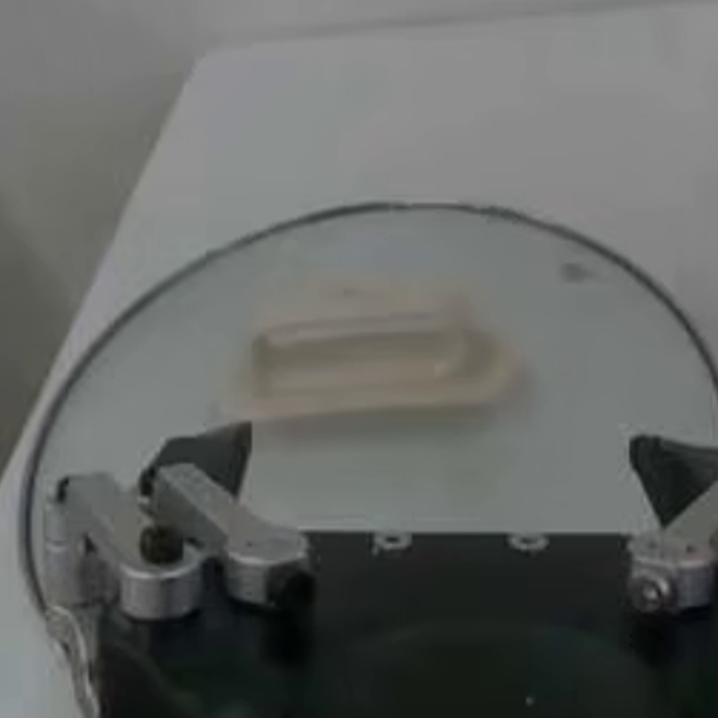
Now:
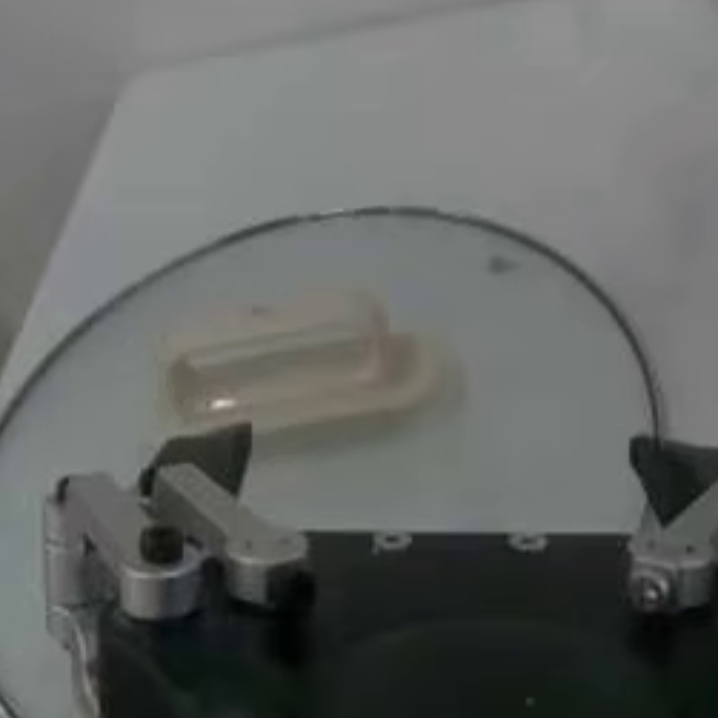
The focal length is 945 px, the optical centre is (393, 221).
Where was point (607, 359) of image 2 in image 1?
[683, 376]
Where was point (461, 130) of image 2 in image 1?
[540, 135]
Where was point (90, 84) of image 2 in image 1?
[167, 55]
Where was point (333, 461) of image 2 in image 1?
[402, 450]
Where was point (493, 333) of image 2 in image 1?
[567, 339]
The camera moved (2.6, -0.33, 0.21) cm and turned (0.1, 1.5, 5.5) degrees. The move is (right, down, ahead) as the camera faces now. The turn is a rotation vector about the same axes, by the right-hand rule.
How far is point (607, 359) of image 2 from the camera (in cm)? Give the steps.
In image 1: (683, 376)
Lens distortion: small
Without the rotation = (683, 376) rotated by (-0.1, -1.5, -5.5) degrees = (670, 349)
Parallax in x = 670 − 607 = 63 px
Pixels from centre = 670 − 393 = 277 px
Depth = (focal length × move right − pixels from centre × move ahead) / parallax = (945 × 2.6 − 277 × 0.21) / 63 = (2457 − 58.17) / 63 = 2398.83 / 63 = 38.1 cm
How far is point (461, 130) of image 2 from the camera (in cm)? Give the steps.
In image 1: (540, 135)
Lens distortion: small
Without the rotation = (540, 135) rotated by (-0.1, -1.5, -5.5) degrees = (506, 125)
Parallax in x = 506 − 461 = 45 px
Pixels from centre = 506 − 393 = 113 px
Depth = (focal length × move right − pixels from centre × move ahead) / parallax = (945 × 2.6 − 113 × 0.21) / 45 = (2457 − 23.73) / 45 = 2433.27 / 45 = 54.1 cm
